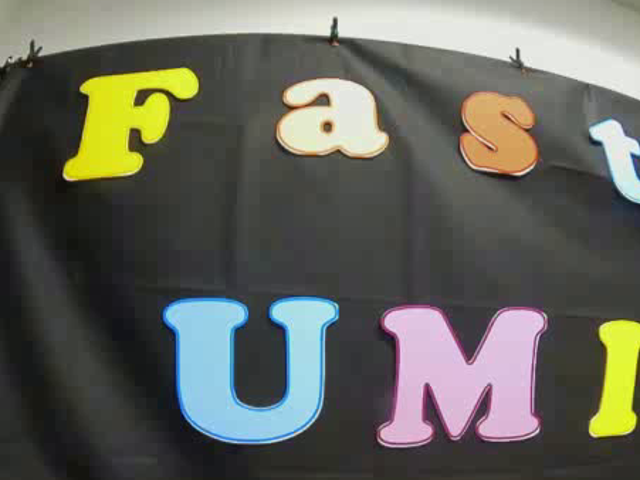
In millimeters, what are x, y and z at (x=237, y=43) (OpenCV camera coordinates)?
(-183, -567, 1022)

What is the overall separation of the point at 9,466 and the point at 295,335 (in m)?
0.692

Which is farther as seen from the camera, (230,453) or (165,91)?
(165,91)

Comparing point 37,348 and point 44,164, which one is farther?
point 44,164

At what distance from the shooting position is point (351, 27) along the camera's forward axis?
1.083m

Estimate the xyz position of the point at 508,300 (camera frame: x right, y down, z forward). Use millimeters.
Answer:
(386, 121, 863)

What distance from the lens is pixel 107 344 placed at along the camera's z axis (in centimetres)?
77.8

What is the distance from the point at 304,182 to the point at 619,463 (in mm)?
1032

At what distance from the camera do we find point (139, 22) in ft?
3.448

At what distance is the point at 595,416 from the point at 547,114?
81.9 cm

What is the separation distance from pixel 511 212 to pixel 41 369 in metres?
1.037

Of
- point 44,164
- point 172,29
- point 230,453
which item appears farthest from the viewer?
point 172,29

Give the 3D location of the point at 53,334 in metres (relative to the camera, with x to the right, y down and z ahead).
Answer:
(-0.524, 0.187, 0.763)

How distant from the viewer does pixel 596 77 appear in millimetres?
1125

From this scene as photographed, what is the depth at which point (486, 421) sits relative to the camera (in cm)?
78.8

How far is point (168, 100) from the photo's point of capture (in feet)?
3.117

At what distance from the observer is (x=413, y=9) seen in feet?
3.734

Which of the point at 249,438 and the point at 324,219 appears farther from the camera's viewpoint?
the point at 324,219

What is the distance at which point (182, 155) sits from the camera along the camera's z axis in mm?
911

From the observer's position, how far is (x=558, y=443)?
78.5cm

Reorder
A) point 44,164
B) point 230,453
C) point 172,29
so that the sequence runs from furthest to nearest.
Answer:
point 172,29
point 44,164
point 230,453

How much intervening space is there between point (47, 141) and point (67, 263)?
1.145 feet

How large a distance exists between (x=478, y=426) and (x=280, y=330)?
1.477 ft
